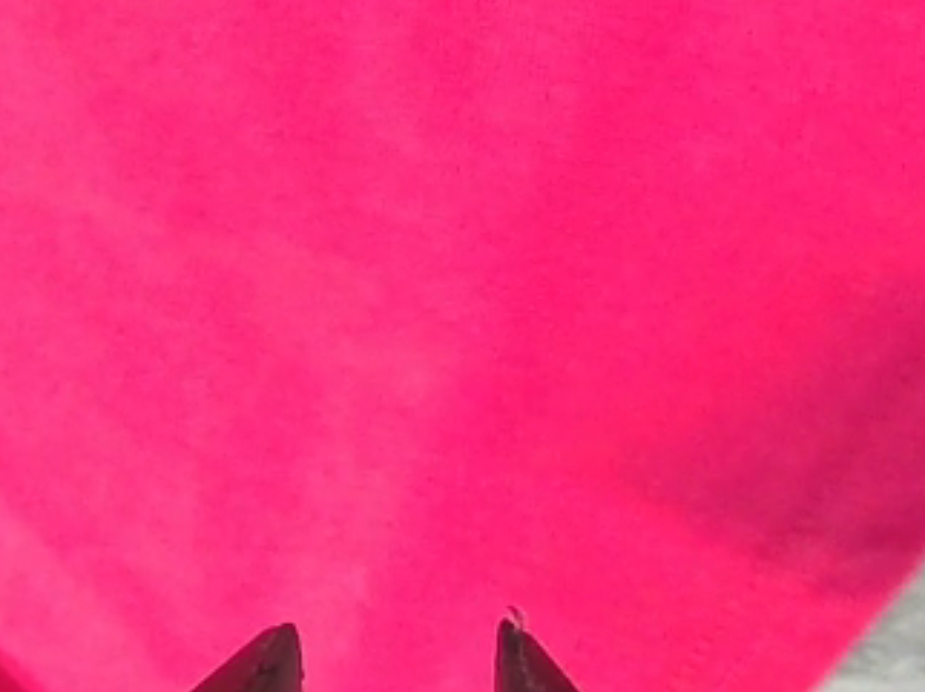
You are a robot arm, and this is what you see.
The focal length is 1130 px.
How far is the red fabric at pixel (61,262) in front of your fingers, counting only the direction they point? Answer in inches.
2.5 inches
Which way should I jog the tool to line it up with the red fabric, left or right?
Left
